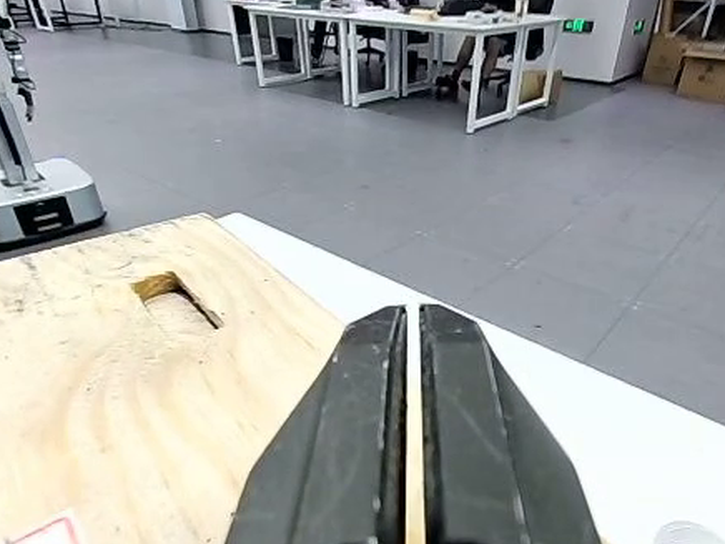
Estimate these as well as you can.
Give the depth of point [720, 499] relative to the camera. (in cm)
Its depth is about 28.3 cm.
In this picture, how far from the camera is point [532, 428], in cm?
6.3 cm.
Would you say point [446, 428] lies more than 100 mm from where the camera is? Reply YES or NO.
NO
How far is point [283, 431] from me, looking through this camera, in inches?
2.7 in or so.
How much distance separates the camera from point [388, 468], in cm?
6.3 cm or so.
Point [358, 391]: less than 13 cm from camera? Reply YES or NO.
YES
